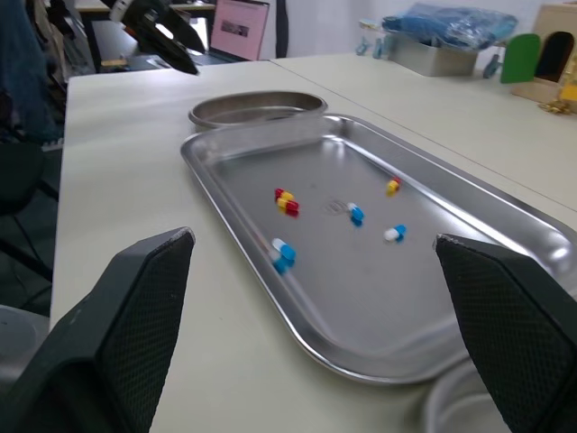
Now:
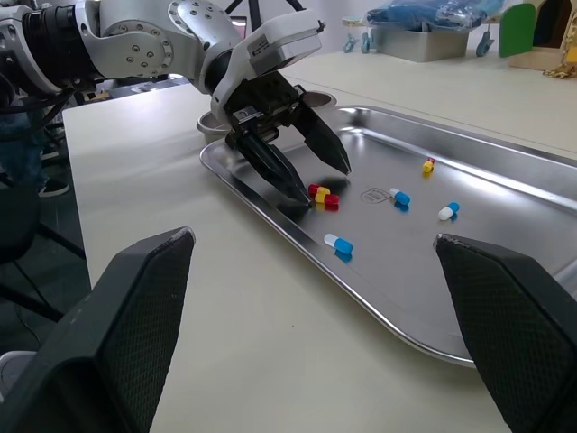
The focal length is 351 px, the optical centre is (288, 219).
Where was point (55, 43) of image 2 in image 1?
moved
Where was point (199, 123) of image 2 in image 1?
[191, 112]
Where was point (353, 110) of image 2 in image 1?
[338, 119]
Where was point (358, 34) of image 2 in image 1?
[372, 39]
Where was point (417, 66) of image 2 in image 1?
[422, 79]
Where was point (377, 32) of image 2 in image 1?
[390, 40]
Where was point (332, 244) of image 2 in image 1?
[278, 249]
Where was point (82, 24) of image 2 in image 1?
moved
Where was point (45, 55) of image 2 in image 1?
moved
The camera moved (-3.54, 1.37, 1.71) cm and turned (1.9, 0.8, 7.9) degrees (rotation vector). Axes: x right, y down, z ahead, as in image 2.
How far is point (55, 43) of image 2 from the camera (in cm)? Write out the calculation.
Same point in image 1: it moved, so can't triangulate
Depth by eye ≈ 27.4 cm
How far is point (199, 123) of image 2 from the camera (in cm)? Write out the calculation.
Same point in image 1: (191, 112)
Lens distortion: small
Corrected for the turn = (191, 112) rotated by (-1.9, -0.8, -7.9) degrees = (174, 139)
Disparity in x = 174 - 199 = -25 px
Pixels from centre = 174 - 288 = -114 px
Depth = (focal length · move right - pixels from centre · move ahead) / disparity = (351 · (-3.54) - (-114) · 1.71) / (-25) = (-1242.54 - (-194.94)) / (-25) = -1047.6 / (-25) = 41.9 cm
